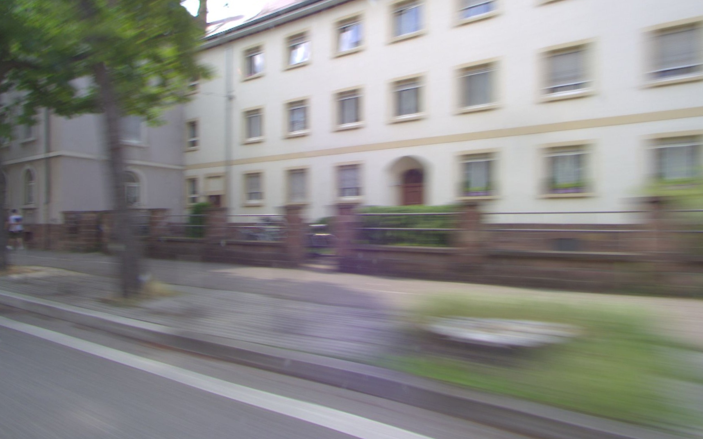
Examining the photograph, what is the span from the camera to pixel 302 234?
35.5 ft

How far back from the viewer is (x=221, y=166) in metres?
20.8

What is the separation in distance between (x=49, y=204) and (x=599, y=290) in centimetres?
2090

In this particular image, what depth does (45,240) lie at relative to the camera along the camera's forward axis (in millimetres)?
17714

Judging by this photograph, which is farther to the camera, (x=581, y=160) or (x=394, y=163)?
(x=394, y=163)

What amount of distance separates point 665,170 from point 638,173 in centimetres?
84

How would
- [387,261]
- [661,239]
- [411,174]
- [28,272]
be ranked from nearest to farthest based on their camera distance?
1. [661,239]
2. [387,261]
3. [28,272]
4. [411,174]

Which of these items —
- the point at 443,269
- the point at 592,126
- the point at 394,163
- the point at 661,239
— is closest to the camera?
the point at 661,239

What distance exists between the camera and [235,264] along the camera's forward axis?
11.4m

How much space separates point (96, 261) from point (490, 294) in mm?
11585

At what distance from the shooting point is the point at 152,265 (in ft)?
38.2

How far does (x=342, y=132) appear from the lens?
16951 millimetres

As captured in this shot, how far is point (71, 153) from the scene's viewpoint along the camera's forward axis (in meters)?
17.4

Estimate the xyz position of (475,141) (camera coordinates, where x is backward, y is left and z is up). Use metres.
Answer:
(-14.06, -4.31, 2.61)

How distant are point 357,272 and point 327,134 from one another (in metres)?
9.20

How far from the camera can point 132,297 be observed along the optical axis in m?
6.94

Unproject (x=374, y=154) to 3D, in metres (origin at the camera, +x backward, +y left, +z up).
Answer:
(-16.13, -0.92, 2.50)

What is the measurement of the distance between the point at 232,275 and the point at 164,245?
5.09 m

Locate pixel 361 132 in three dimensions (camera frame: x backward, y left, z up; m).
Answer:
(-16.41, -0.42, 3.41)

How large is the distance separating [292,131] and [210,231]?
798 cm

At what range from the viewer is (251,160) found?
1966 centimetres

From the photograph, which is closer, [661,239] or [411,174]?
[661,239]

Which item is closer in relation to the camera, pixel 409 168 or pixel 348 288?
pixel 348 288
